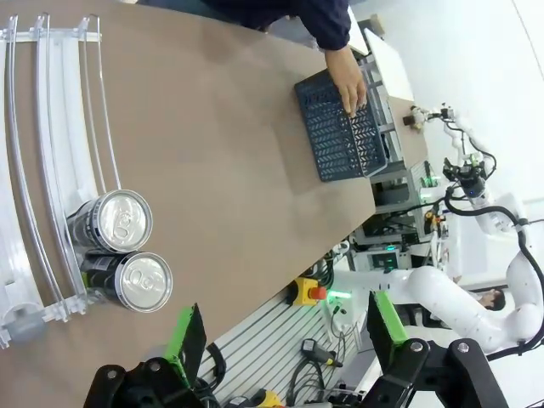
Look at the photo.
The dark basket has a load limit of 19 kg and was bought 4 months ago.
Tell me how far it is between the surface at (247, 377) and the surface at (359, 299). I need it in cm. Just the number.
45.0
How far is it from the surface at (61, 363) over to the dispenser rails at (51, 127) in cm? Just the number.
29.3
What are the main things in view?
Two cans, a can rack, a basket, a person's hand, robot arms and a table
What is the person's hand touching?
The person's hand is on the dark basket at the edge of the table.
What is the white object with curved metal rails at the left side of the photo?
It is a rack or dispenser that holds cans.
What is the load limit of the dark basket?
The load limit of the dark basket is 19 kg.
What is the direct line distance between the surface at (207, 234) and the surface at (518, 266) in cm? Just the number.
90.1
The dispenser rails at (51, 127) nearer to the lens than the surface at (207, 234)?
yes
